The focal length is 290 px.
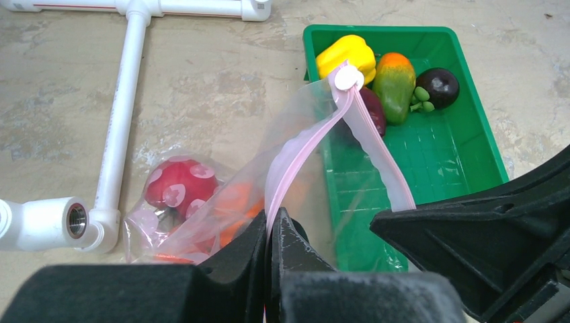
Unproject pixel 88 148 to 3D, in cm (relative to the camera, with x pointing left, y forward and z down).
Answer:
(27.2, 38.7, -2.1)

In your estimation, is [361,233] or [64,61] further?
[64,61]

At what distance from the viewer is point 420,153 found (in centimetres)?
44.0

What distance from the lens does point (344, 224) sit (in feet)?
1.26

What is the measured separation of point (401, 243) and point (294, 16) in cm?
45.2

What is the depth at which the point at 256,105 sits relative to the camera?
1.440ft

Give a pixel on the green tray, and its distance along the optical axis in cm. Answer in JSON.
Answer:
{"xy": [430, 158], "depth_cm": 43.8}

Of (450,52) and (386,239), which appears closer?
(386,239)

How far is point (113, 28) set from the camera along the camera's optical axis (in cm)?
45.5

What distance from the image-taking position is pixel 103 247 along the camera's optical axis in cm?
32.4

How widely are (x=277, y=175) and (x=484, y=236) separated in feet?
0.39

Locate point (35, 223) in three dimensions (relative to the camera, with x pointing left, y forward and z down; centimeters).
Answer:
(17.7, 19.9, 4.2)

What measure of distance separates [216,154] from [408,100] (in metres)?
0.29

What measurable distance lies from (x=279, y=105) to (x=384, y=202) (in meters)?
0.21

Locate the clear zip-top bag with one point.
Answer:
(222, 202)

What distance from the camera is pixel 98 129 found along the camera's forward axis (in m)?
0.40

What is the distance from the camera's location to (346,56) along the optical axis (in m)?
0.41

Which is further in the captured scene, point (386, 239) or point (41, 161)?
point (41, 161)

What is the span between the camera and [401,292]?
1.23 inches
